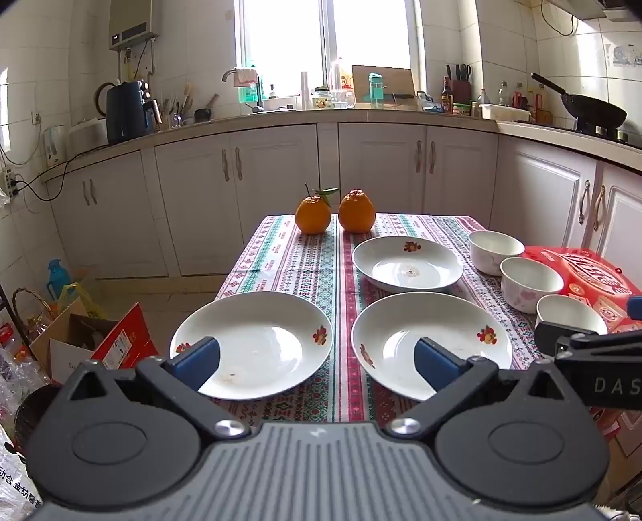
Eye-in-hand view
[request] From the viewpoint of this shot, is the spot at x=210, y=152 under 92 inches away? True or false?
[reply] True
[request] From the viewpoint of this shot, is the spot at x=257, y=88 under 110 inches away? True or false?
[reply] True
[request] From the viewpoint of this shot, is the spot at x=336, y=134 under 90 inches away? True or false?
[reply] True
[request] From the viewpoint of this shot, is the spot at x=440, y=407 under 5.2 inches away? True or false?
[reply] True
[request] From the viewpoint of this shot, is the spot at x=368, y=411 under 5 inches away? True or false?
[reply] False
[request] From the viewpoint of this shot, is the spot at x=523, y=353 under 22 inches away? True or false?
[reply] True
